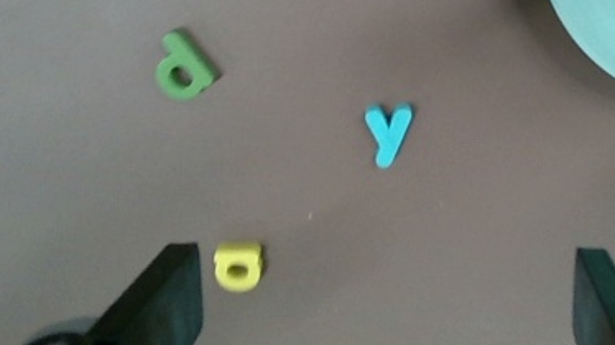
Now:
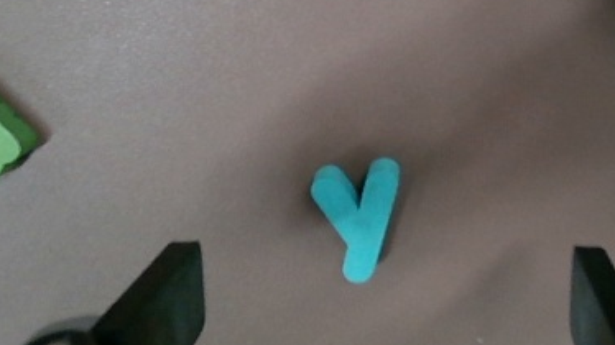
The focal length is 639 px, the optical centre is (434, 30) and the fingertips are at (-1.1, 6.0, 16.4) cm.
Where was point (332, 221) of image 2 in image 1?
[374, 134]
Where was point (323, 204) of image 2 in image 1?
[370, 125]
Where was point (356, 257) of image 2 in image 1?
[383, 154]
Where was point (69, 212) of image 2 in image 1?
[230, 116]
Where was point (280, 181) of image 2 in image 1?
[346, 109]
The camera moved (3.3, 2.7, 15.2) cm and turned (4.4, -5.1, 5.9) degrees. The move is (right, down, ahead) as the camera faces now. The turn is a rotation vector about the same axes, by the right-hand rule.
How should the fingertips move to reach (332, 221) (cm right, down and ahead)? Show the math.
Same point in image 1: (374, 134)
Lens distortion: small
Corrected for the turn = (374, 134) rotated by (-4.4, 5.1, -5.9) degrees = (444, 187)
Disparity in x = 444 - 332 = 112 px
Pixels from centre = 444 - 434 = 10 px
Depth = (focal length * move right - pixels from centre * move ahead) / disparity = (639 * 3.3 - 10 * 15.2) / 112 = (2108.7 - 152) / 112 = 1956.7 / 112 = 17.5 cm
Right of the camera = (x - centre x) * depth / focal length = (332 - 434) * 17.5 / 639 = -2.8 cm
Down from the camera = (y - centre y) * depth / focal length = (221 - 30) * 17.5 / 639 = 5.2 cm
From the fingertips = (right, down, depth) - fingertips = (-2.8, 5.2, 17.5) - (-1.1, 6.0, 16.4) = (-1.7, -0.8, 1.1) cm
Is that point where the fingertips would close? maybe
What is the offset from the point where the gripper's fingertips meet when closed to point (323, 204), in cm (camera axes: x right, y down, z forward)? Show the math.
Same point in image 1: (370, 125)
Lens distortion: small
Corrected for the turn = (370, 125) rotated by (-4.4, 5.1, -5.9) degrees = (439, 179)
Disparity in x = 439 - 323 = 116 px
Pixels from centre = 439 - 434 = 5 px
Depth = (focal length * move right - pixels from centre * move ahead) / disparity = (639 * 3.3 - 5 * 15.2) / 116 = (2108.7 - 76) / 116 = 2032.7 / 116 = 17.5 cm
Right of the camera = (x - centre x) * depth / focal length = (323 - 434) * 17.5 / 639 = -3.0 cm
Down from the camera = (y - centre y) * depth / focal length = (204 - 30) * 17.5 / 639 = 4.8 cm
From the fingertips = (right, down, depth) - fingertips = (-3.0, 4.8, 17.5) - (-1.1, 6.0, 16.4) = (-1.9, -1.2, 1.1) cm
Is that point where the fingertips would close? maybe
